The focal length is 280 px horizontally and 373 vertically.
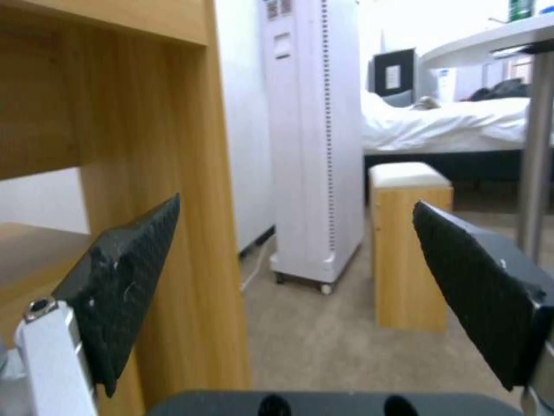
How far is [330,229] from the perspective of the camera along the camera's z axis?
116.5cm

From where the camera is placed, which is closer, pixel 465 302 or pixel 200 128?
pixel 465 302

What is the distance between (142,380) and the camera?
615mm

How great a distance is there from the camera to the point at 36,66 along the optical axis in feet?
1.621

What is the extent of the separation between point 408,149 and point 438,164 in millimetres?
265

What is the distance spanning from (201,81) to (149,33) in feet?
0.264

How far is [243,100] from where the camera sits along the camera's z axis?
1.589 meters

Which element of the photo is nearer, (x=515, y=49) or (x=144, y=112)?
(x=144, y=112)

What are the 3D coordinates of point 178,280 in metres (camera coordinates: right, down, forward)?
(-0.173, 0.092, 0.492)

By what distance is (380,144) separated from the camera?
2127 mm

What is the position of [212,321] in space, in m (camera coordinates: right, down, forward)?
(-0.109, 0.140, 0.472)

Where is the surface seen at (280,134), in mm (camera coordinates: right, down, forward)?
(17, -240, 1197)

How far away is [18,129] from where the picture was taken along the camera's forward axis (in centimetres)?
48.3

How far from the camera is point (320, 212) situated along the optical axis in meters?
1.174

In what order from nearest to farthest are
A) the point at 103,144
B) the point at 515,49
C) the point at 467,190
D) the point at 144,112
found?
1. the point at 144,112
2. the point at 103,144
3. the point at 515,49
4. the point at 467,190

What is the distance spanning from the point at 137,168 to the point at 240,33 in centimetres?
127.5

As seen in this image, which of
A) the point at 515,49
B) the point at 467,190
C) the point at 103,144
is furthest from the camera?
the point at 467,190

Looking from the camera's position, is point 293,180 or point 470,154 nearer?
point 293,180

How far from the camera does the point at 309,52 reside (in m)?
1.066

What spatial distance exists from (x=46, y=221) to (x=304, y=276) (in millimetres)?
945

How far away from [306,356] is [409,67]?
2.541m

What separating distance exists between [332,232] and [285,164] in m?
0.296

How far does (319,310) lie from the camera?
1144 mm
